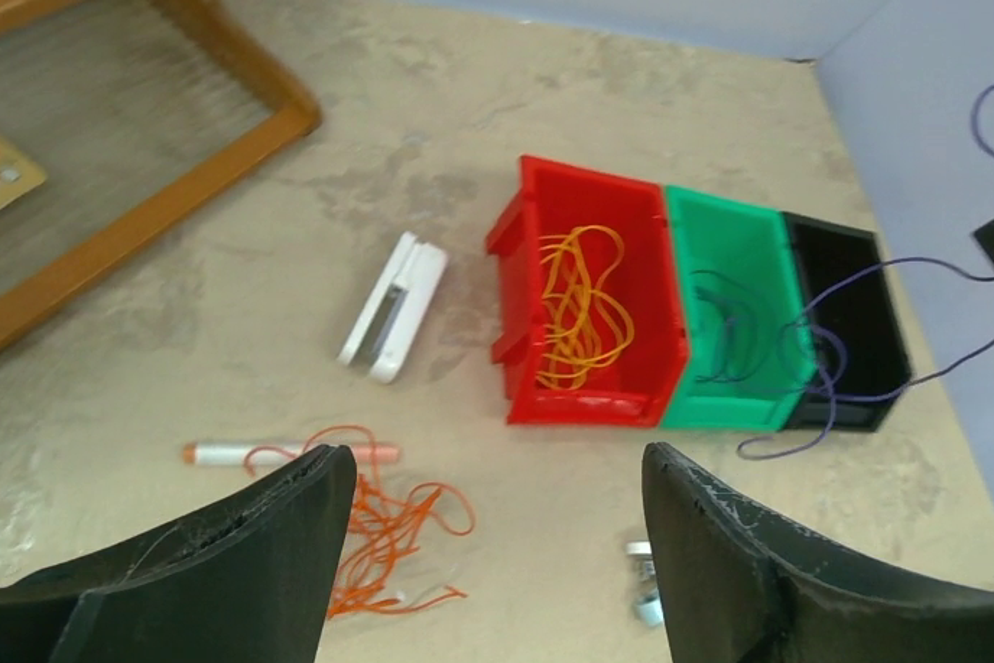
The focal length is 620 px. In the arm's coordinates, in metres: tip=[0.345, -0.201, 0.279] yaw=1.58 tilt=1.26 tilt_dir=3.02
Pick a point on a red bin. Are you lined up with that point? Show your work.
Red bin: pixel (567, 195)
Going straight down, the gripper lands at: (335, 552)
Offset right in the image ~ 0.124 m
Offset up in the image ~ 0.251 m
Image right, in the arm's axes = (cos(yaw), sin(yaw)) = (cos(1.58), sin(1.58)) = (-0.009, 1.000)
Image up, in the arm's axes = (-sin(yaw), cos(yaw)) = (-1.000, -0.009)
Move = offset right * image right + offset up * image up = 0.124 * (-0.009, 1.000) + 0.251 * (-1.000, -0.009) = (-0.252, 0.122) m
New position = tip + move = (0.345, -0.201) + (-0.252, 0.122) = (0.093, -0.079) m
Distance to move = sqrt((-0.252)**2 + 0.122**2) = 0.280 m
Lined up (within 0.02 m)? 0.280 >= 0.02, so no
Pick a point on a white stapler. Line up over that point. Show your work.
White stapler: pixel (398, 304)
Going straight down, the gripper lands at: (335, 552)
Offset right in the image ~ 0.016 m
Offset up in the image ~ 0.157 m
Image right, in the arm's axes = (cos(yaw), sin(yaw)) = (cos(1.58), sin(1.58)) = (-0.009, 1.000)
Image up, in the arm's axes = (-sin(yaw), cos(yaw)) = (-1.000, -0.009)
Move = offset right * image right + offset up * image up = 0.016 * (-0.009, 1.000) + 0.157 * (-1.000, -0.009) = (-0.157, 0.015) m
New position = tip + move = (0.345, -0.201) + (-0.157, 0.015) = (0.188, -0.186) m
Distance to move = sqrt((-0.157)**2 + 0.015**2) = 0.158 m
Lined up to begin with (within 0.02 m)? 0.158 >= 0.02, so no
